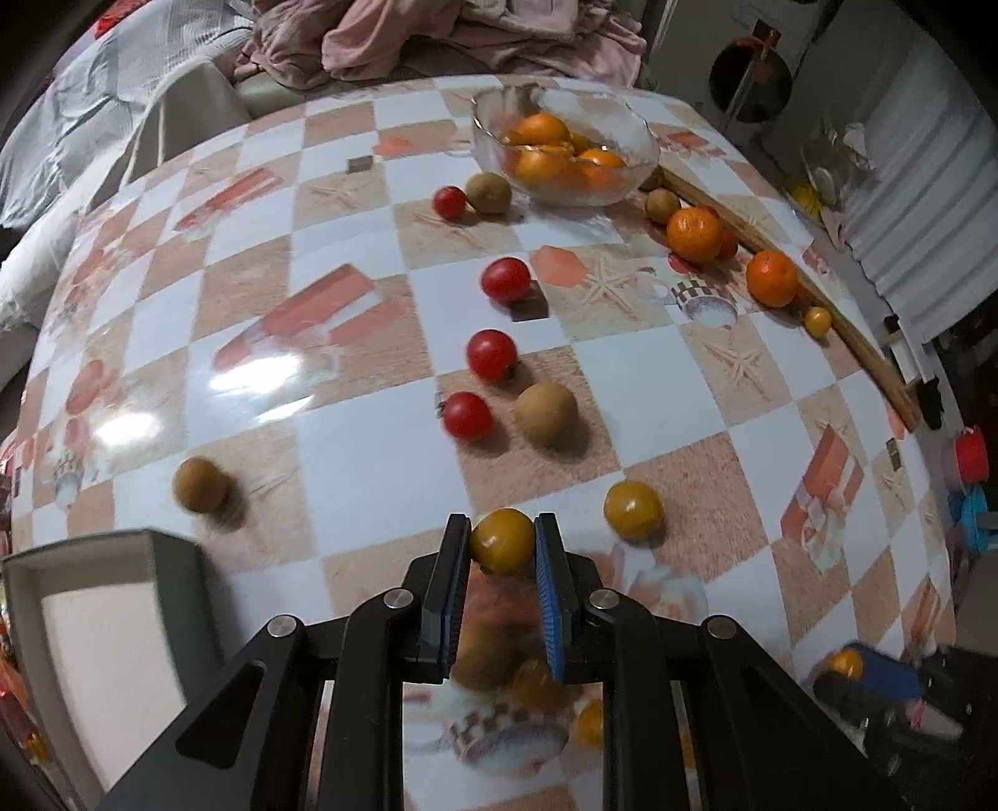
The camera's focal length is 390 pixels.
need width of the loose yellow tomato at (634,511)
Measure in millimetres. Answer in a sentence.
Edge to edge, the loose yellow tomato at (634,511) spans 21 millimetres.
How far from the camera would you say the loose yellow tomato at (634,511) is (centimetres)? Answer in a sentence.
The camera is separated from the loose yellow tomato at (634,511) by 13.8 centimetres.
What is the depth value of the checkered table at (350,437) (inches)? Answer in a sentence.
Relative to the camera, the checkered table at (350,437) sits at a depth of 6.1 inches.
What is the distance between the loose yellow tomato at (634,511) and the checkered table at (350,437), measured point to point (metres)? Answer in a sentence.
As the crow flies, the loose yellow tomato at (634,511) to the checkered table at (350,437) is 0.119 metres.
